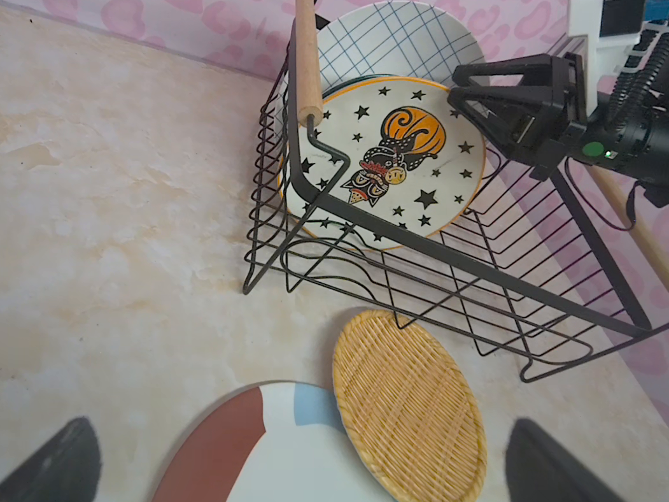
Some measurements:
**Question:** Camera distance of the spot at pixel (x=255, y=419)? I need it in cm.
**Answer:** Approximately 35.8 centimeters.

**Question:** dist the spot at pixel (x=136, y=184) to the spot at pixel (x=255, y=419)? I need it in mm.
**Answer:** Roughly 241 millimeters in a straight line.

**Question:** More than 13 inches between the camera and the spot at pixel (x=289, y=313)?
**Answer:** yes

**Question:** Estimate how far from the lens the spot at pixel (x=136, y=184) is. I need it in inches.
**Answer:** Roughly 16.4 inches from the viewpoint.

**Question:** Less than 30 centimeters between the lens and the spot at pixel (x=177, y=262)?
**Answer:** no

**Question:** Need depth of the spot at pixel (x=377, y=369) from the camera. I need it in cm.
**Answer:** I'd estimate 44.8 centimeters.

